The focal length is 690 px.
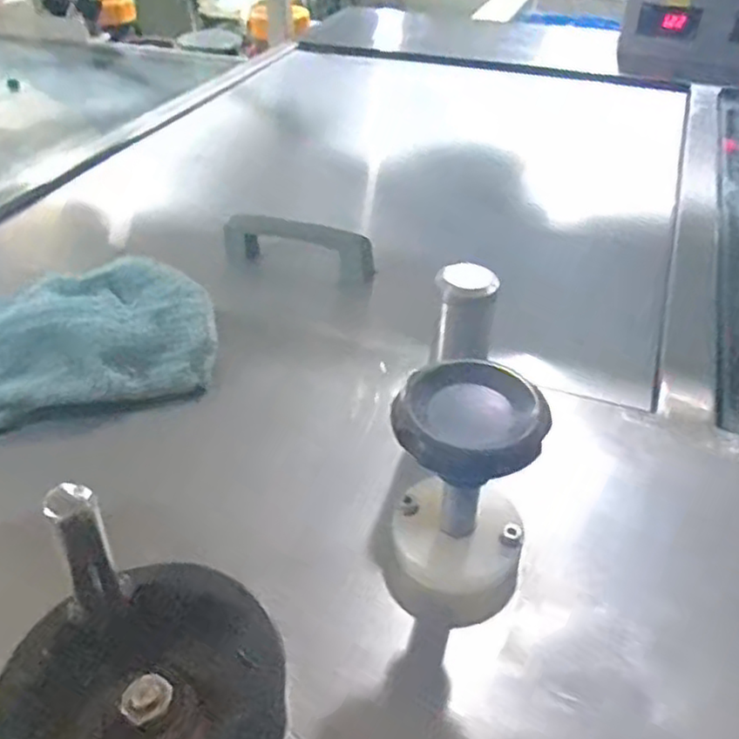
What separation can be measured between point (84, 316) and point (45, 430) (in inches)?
3.34

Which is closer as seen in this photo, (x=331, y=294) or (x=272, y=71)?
(x=331, y=294)

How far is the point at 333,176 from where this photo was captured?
4.591 feet

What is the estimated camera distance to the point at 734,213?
0.737 meters

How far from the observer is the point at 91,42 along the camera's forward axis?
1.402 m

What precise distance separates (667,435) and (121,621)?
37.2cm

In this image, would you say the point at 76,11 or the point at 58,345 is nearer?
the point at 58,345

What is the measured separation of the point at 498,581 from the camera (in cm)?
37.4

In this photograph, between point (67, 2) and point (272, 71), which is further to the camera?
point (67, 2)

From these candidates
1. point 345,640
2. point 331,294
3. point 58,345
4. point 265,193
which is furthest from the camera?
point 265,193

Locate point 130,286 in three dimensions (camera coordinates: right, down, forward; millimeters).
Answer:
(-179, -62, 512)

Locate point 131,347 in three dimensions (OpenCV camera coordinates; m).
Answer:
(-0.168, -0.016, 0.484)

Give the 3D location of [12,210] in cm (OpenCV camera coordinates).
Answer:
(-37.6, -16.8, 72.2)

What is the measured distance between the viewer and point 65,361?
1.554 feet

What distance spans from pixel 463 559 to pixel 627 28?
1.093 m

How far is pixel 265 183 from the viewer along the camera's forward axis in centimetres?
139.1

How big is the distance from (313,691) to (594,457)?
0.782 feet

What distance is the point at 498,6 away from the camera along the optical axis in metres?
2.557

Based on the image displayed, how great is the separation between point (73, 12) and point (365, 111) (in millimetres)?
661

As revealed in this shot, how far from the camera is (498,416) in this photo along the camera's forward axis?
0.332m

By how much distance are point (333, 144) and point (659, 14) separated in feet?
1.981

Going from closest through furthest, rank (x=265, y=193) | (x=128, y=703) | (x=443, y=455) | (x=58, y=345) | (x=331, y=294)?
(x=128, y=703), (x=443, y=455), (x=58, y=345), (x=331, y=294), (x=265, y=193)

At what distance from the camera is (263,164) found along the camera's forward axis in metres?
1.374
